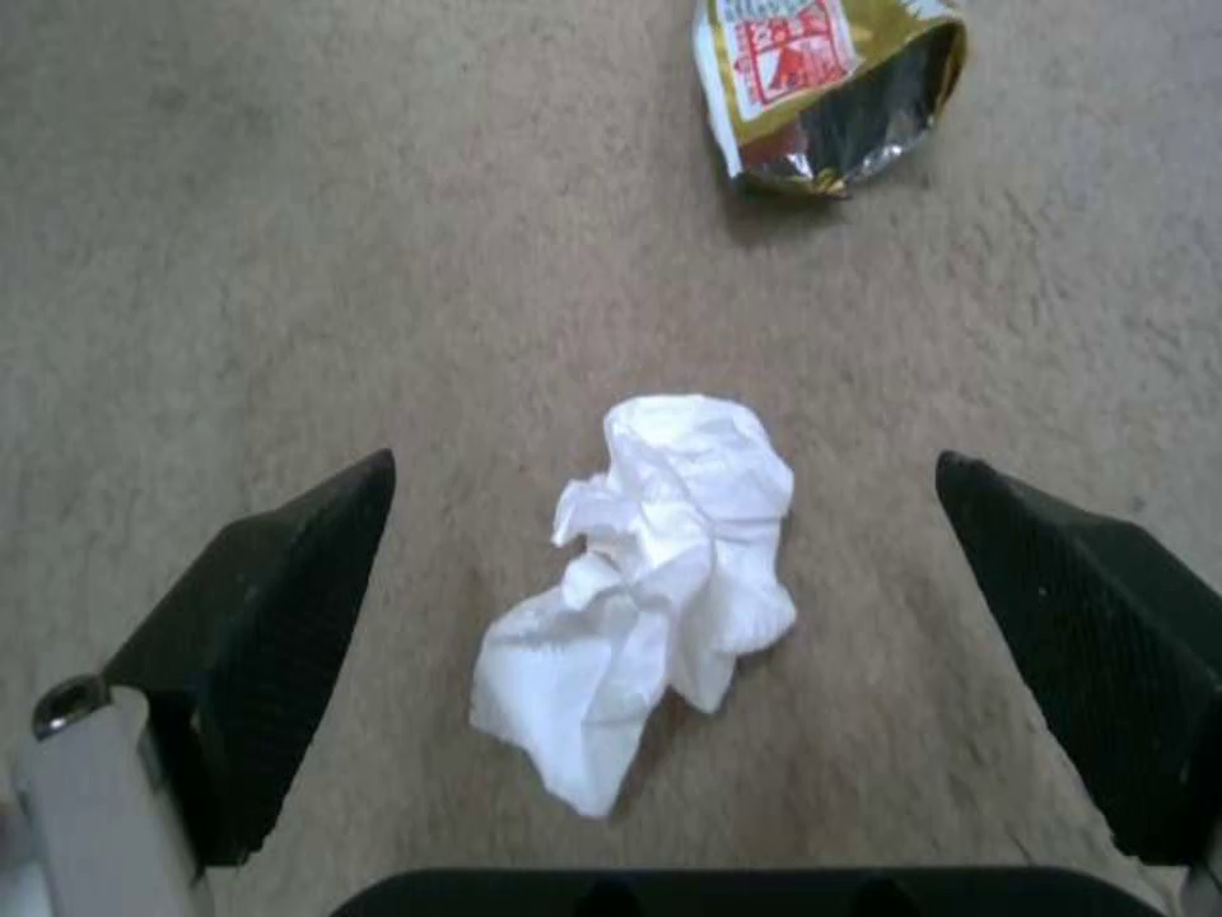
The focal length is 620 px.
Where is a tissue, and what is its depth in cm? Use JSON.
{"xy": [651, 573], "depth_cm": 13.5}
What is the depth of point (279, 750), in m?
0.08
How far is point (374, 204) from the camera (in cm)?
18.8
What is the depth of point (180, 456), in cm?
16.1
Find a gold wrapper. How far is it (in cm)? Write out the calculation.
Location: (826, 89)
Edge pixels: (705, 99), (947, 99)
Span in the image = 947 - 705 = 242 px
Real span ≈ 7.4 cm
Distance = focal length * real span / span in the image = 620 * 7.4 / 242 = 19.0 cm
